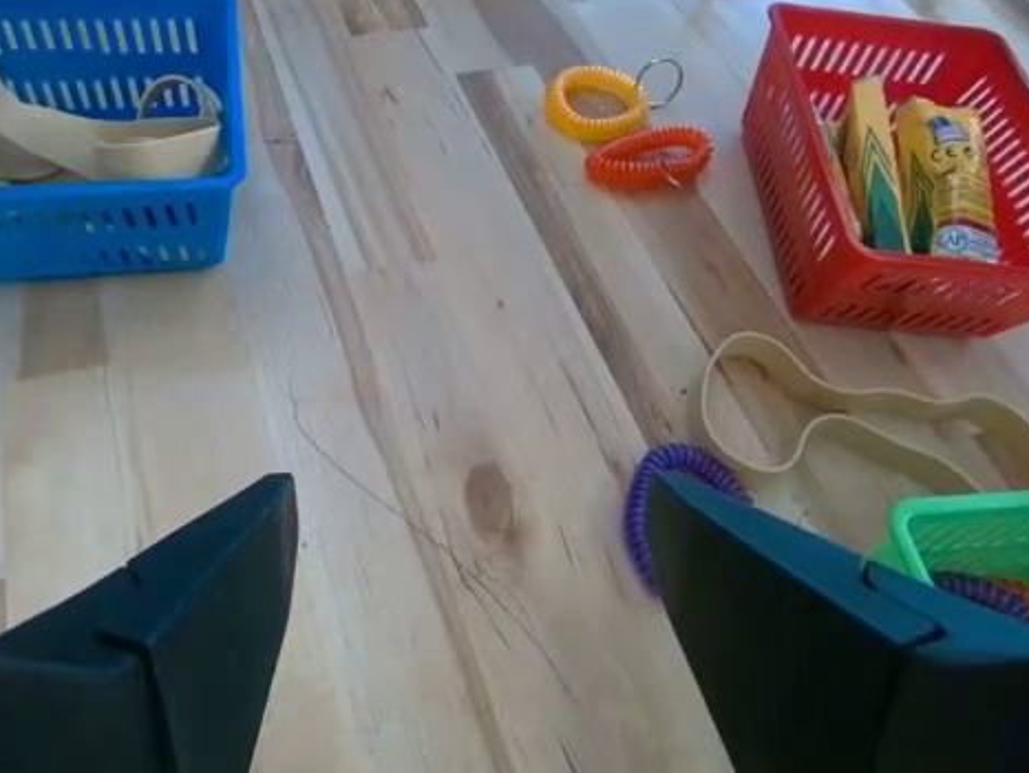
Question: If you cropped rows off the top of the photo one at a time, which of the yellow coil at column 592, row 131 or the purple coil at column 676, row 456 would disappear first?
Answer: The yellow coil.

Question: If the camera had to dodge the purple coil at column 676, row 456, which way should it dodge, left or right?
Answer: Left.

